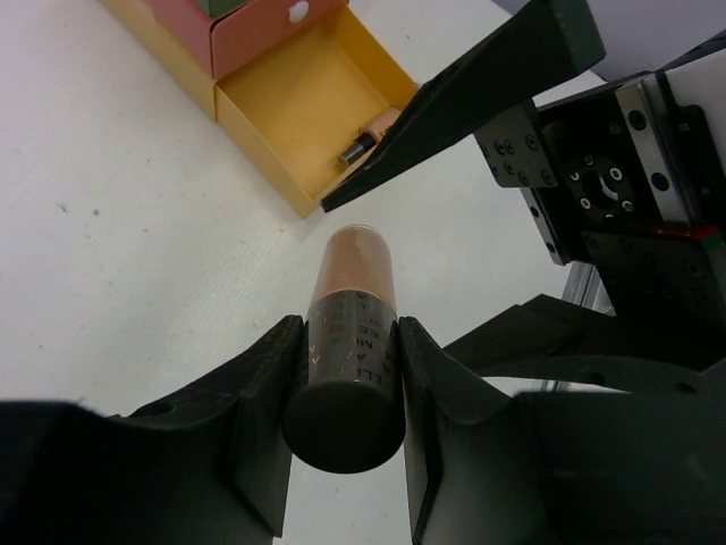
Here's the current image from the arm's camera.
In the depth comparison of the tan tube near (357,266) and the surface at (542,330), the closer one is the tan tube near (357,266).
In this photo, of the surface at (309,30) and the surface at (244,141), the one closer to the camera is the surface at (244,141).
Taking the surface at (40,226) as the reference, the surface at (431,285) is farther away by 103 mm.
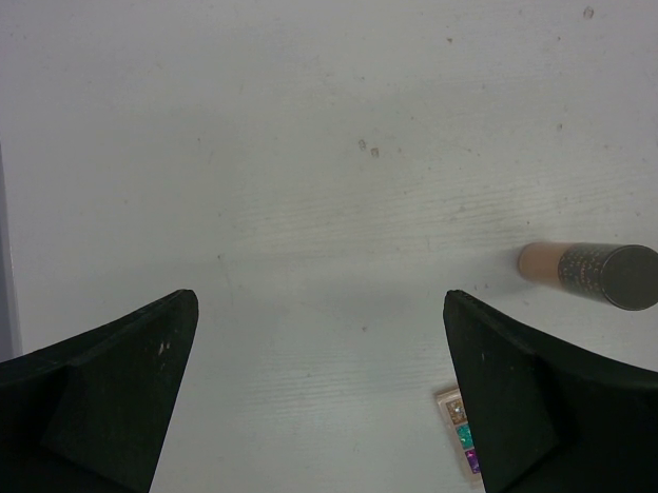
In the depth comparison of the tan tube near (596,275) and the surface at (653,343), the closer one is the tan tube near (596,275).
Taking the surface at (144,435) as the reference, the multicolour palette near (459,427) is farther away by 189 mm.
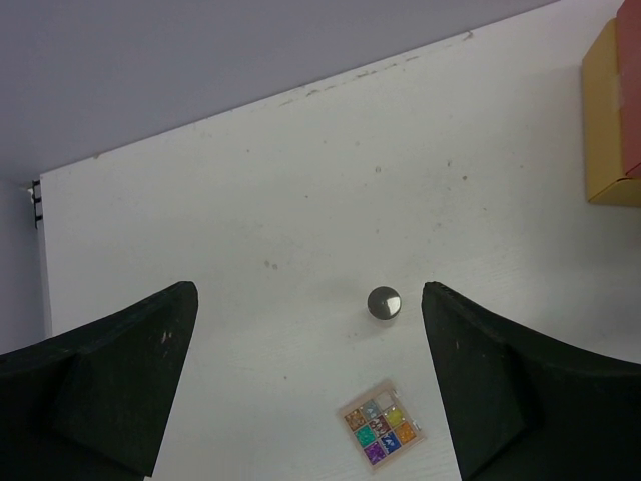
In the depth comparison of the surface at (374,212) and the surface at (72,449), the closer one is the surface at (72,449).
